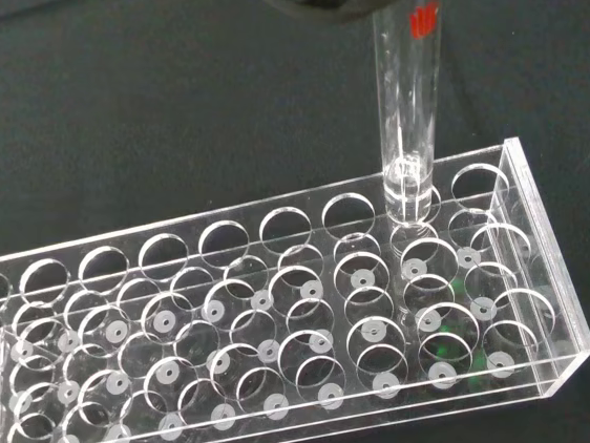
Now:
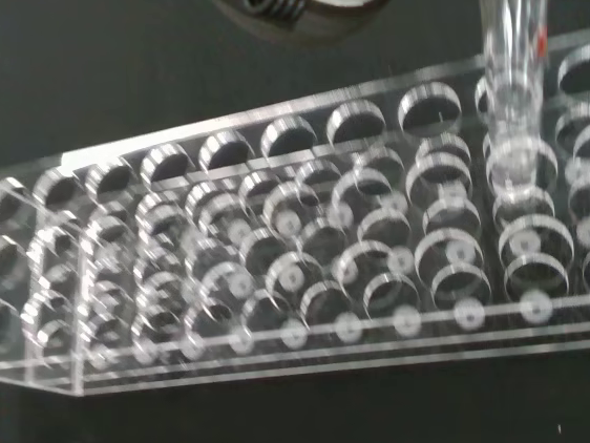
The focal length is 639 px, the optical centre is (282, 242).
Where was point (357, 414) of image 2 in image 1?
out of view
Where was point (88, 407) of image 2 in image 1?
out of view
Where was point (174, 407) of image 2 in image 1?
out of view
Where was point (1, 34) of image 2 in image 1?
out of view
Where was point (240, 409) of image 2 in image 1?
out of view
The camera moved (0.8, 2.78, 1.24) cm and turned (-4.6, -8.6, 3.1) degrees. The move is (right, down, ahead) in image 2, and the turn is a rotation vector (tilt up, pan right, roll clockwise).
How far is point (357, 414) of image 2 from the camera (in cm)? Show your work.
Same point in image 1: out of view, so can't triangulate
Depth ~ 25.3 cm
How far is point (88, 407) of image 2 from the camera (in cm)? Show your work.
Same point in image 1: out of view, so can't triangulate
Depth ~ 29.5 cm
